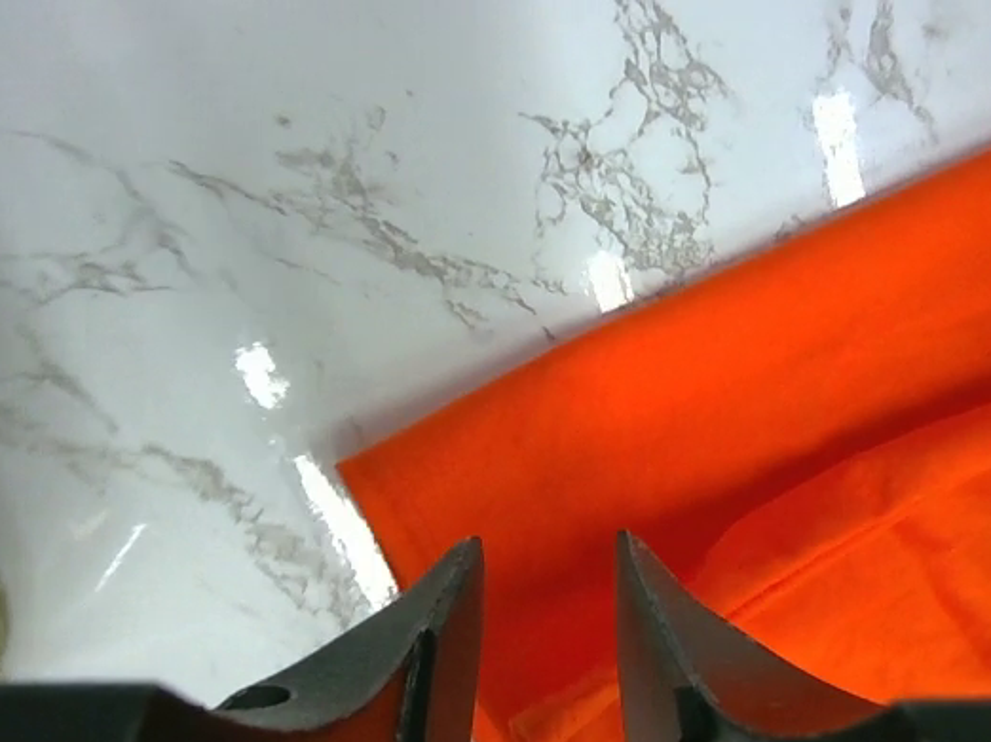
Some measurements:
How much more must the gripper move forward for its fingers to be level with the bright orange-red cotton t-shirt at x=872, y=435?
approximately 4.4 inches
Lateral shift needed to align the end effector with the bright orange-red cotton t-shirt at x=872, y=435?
5.0 inches to the right
